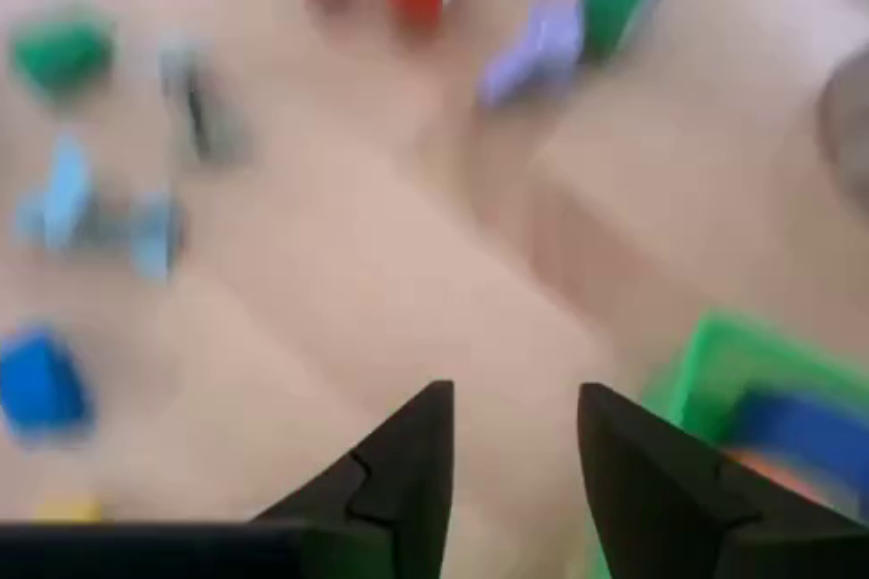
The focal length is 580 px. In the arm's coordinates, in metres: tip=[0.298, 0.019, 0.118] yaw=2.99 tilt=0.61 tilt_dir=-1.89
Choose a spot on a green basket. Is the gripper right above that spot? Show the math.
Green basket: pixel (827, 436)
Going straight down, the gripper lands at: (457, 436)
Error right in the image ≈ 0.125 m
Error up in the image ≈ -0.001 m
Image right, in the arm's axes = (cos(yaw), sin(yaw)) = (cos(2.99), sin(2.99)) = (-0.989, 0.151)
Image up, in the arm's axes = (-sin(yaw), cos(yaw)) = (-0.151, -0.989)
Move = error right · image right + error up · image up = 0.125 · (-0.989, 0.151) + (-0.001) · (-0.151, -0.989) = (-0.123, 0.020) m
Target = tip + move = (0.298, 0.019) + (-0.123, 0.020) = (0.175, 0.039) m
Distance to move = √((-0.123)² + 0.020²) = 0.125 m
Lined up (within 0.02 m)? 0.125 ≥ 0.02, so no
